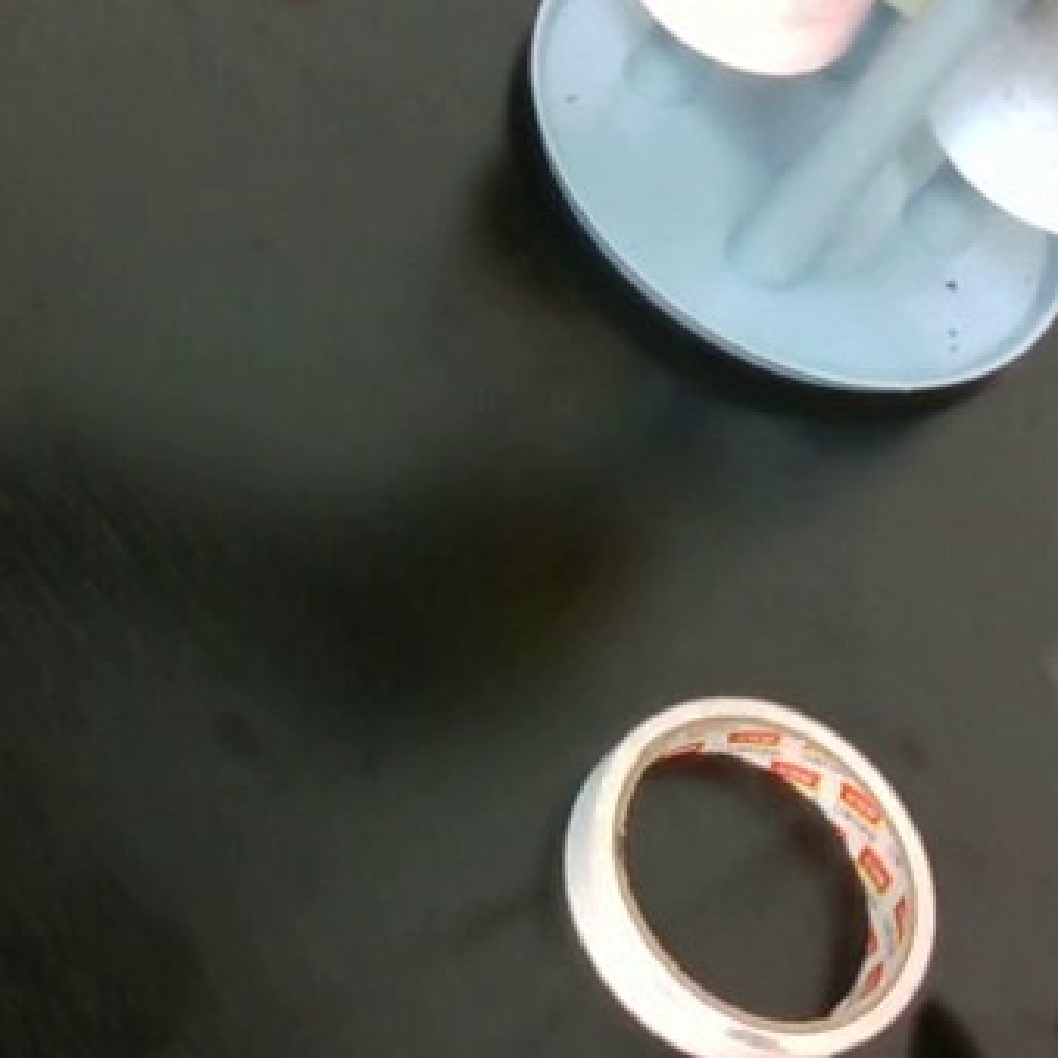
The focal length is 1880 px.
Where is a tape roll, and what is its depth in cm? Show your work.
Location: (750, 884)
Opposite edges: (614, 749), (887, 1023)
Size in the image = √((887 − 614)² + (1023 − 749)²) = 387 px
Real size ≈ 9.1 cm
Depth = focal length × real size ÷ size in the image = 1880 × 9.1 ÷ 387 = 44.2 cm
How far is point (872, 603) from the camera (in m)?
0.53
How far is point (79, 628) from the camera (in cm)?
45.6
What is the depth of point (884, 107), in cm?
50.1
